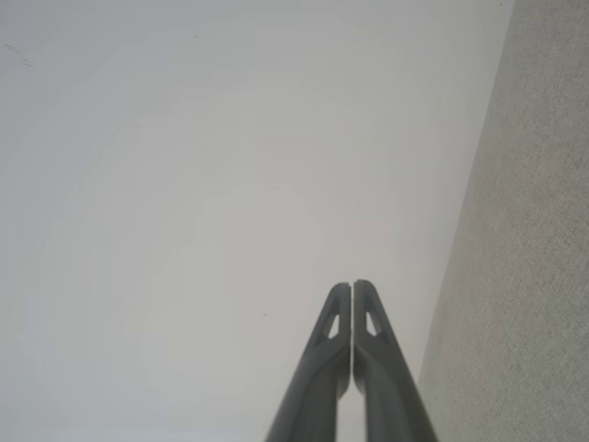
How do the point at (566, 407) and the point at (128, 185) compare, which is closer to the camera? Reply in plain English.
Should be the point at (566, 407).
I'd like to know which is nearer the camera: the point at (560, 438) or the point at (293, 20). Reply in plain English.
the point at (560, 438)
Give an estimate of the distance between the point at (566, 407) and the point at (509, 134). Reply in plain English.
Roughly 22 cm in a straight line.
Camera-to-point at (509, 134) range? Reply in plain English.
It's roughly 28 cm from the lens.
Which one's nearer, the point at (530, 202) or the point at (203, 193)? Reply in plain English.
It's the point at (530, 202).
